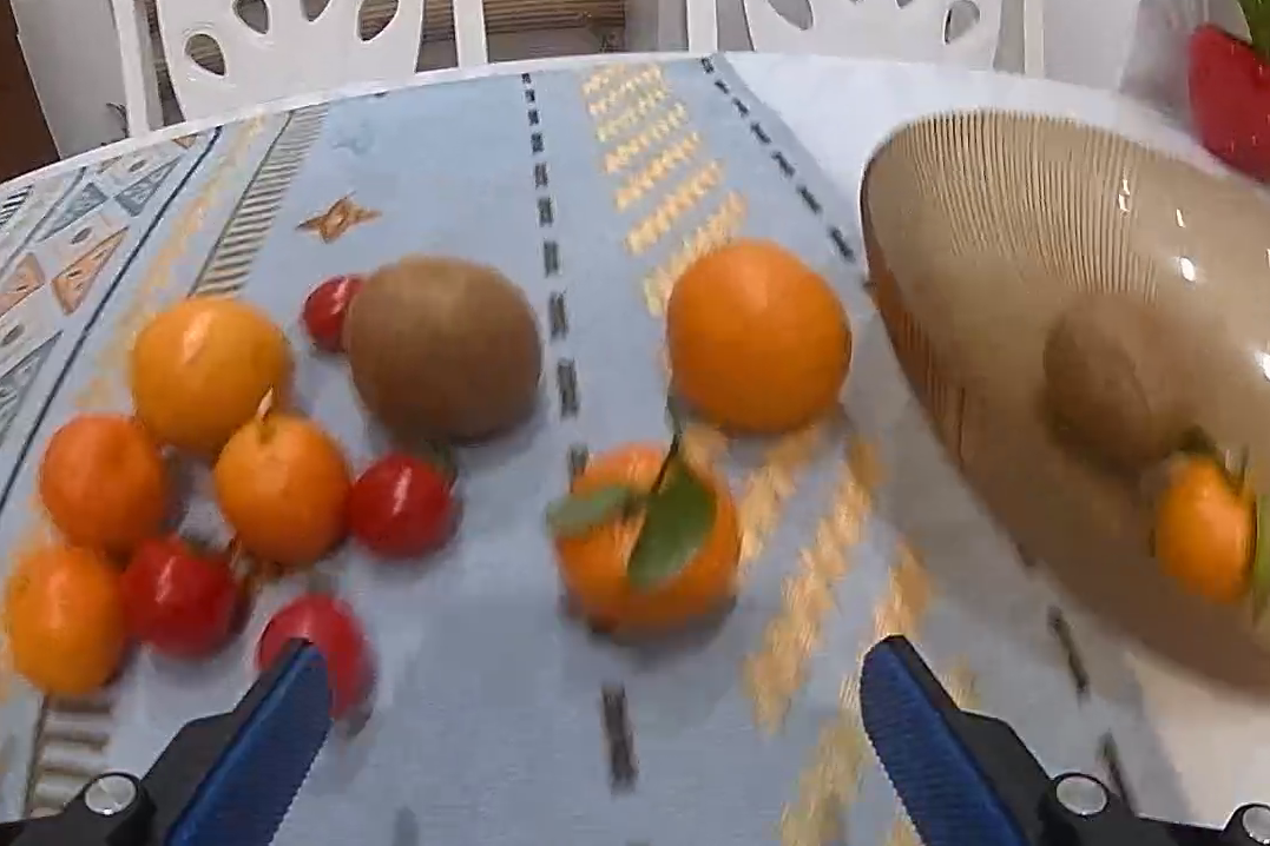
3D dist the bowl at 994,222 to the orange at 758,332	141 mm.
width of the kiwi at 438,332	58 mm.
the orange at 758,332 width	53 mm.
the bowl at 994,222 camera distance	249 mm.
